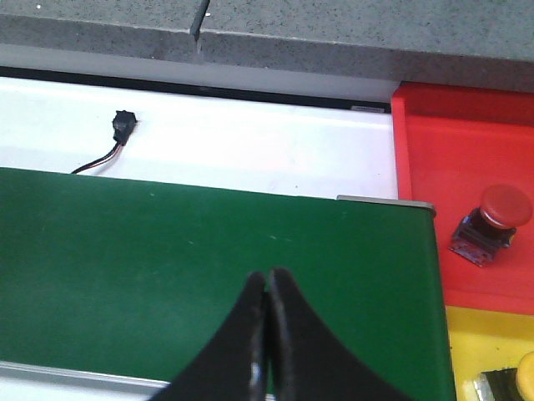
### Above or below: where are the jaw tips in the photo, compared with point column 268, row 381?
Above

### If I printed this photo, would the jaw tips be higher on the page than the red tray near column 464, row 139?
No

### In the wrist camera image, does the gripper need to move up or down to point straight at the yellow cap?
Down

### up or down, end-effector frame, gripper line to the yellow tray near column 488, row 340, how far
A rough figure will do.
Down 16 cm

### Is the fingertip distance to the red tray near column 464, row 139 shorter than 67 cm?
Yes

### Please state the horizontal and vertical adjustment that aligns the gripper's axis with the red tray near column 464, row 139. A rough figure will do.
Right 22 cm; down 4 cm

